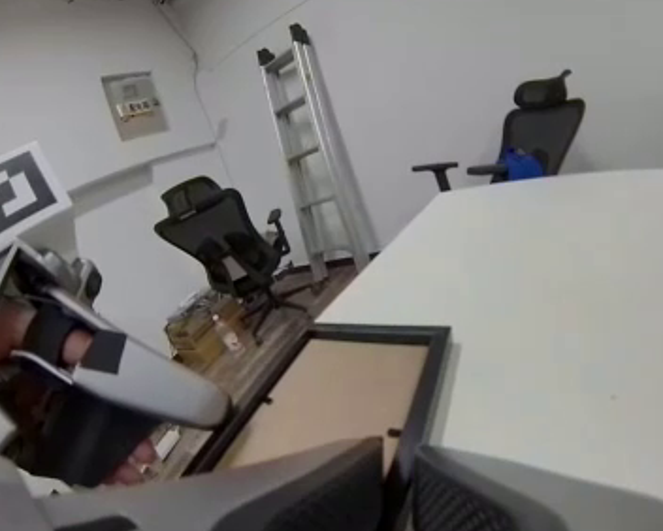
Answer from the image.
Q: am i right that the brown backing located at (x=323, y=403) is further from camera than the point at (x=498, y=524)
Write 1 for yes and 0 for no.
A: 1
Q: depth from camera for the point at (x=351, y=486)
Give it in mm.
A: It's about 76 mm away.
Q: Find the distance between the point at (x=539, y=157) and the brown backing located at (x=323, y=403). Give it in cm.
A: Around 137.8 cm, point to point.
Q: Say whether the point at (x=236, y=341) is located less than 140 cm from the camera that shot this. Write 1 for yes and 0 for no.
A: 0
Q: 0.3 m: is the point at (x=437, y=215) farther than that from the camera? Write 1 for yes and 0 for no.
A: 1
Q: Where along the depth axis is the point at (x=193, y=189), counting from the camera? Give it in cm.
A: Roughly 143.1 cm from the viewpoint.
